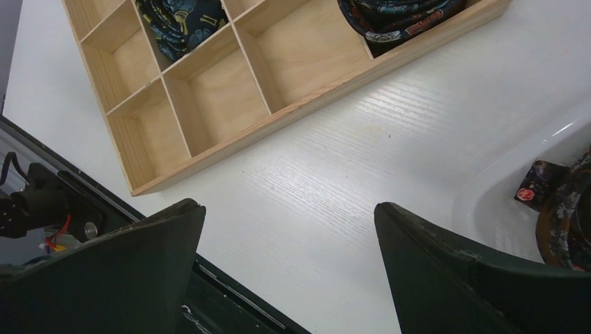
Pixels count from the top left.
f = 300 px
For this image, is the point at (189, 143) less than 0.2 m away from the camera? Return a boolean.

false

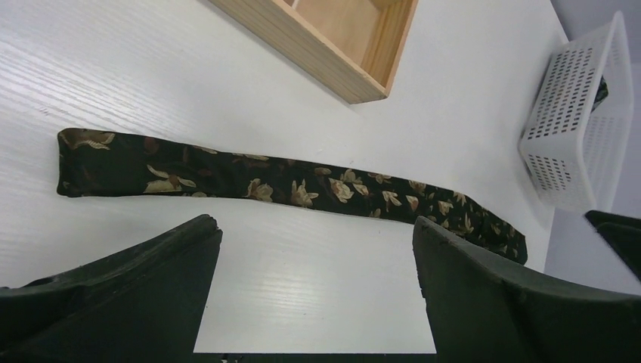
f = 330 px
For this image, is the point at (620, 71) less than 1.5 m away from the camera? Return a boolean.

true

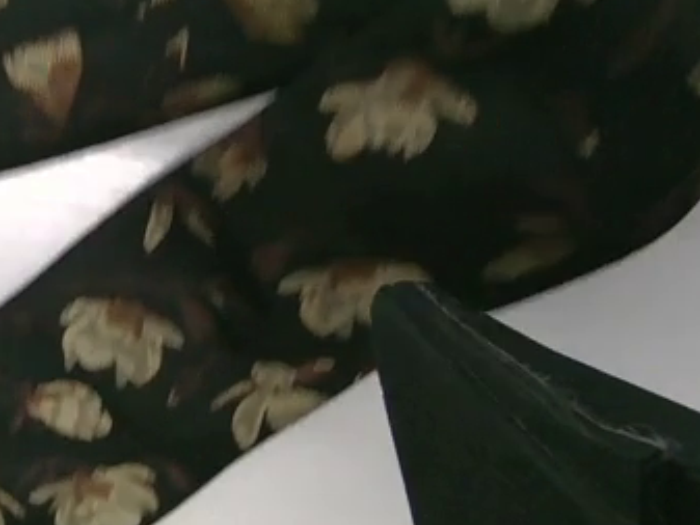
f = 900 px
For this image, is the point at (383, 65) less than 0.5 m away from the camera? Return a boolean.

true

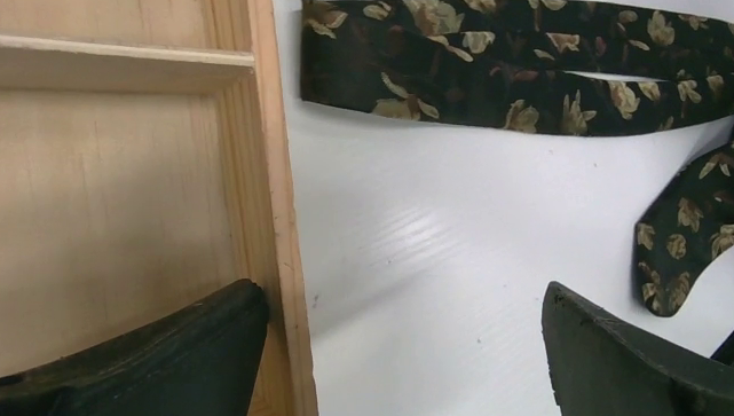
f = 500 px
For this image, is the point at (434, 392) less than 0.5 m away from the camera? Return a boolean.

true

